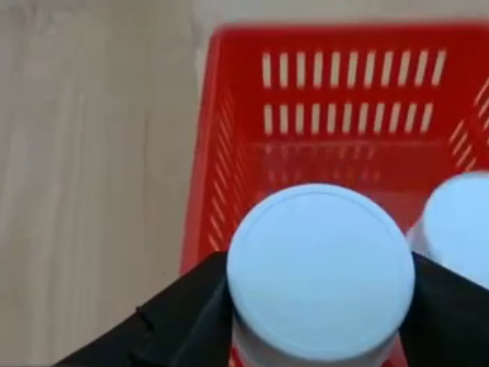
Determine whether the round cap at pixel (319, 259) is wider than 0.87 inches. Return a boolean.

true

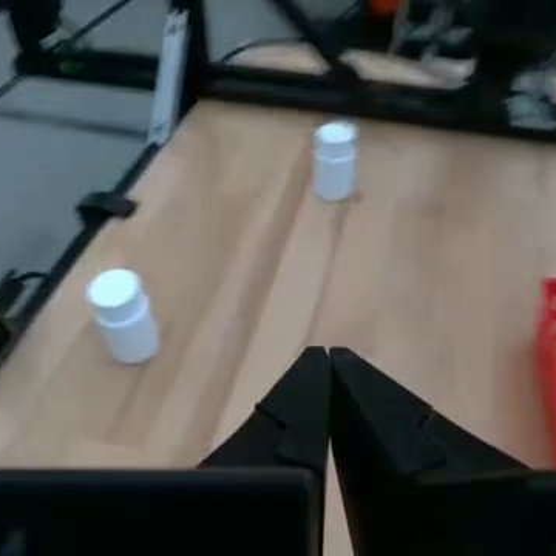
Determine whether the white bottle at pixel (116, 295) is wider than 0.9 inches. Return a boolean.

true

